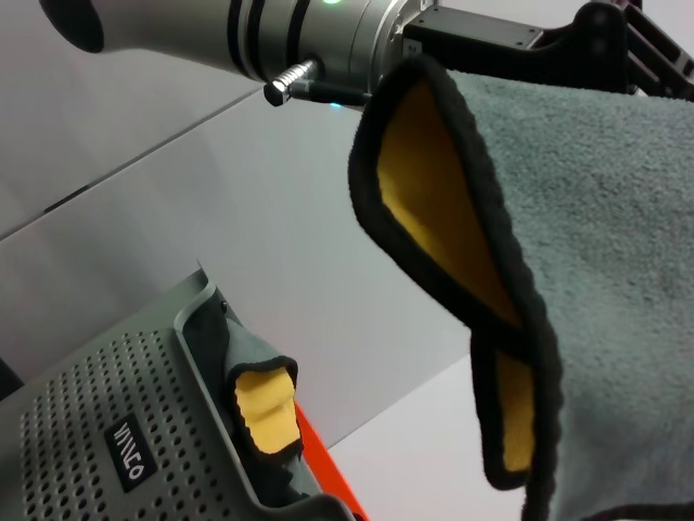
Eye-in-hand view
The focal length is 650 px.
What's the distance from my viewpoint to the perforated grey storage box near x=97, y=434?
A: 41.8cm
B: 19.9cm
A
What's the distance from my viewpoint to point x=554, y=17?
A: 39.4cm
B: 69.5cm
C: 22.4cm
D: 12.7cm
B
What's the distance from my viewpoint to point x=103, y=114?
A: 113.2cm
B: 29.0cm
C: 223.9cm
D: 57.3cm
D
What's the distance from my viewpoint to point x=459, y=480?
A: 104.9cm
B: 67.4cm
B
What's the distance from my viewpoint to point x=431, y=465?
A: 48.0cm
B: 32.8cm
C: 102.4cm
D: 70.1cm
D
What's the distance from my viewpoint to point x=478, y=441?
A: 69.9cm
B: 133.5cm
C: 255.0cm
A
